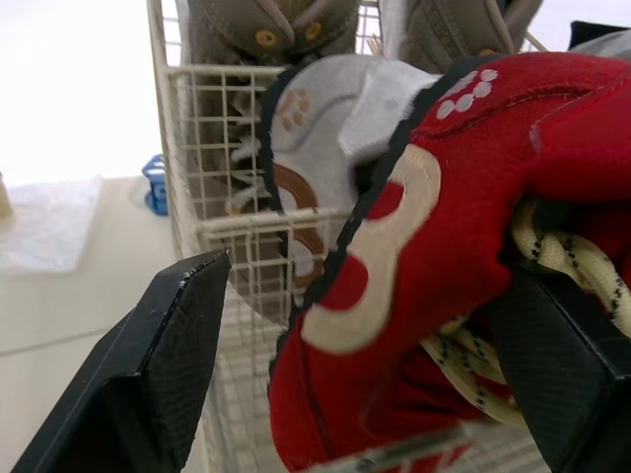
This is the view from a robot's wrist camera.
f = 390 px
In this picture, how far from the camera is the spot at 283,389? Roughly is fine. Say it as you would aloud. Thirteen centimetres
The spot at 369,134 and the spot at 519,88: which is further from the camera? The spot at 369,134
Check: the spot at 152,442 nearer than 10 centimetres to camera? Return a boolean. True
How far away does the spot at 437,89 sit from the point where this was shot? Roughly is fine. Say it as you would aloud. Eleven centimetres
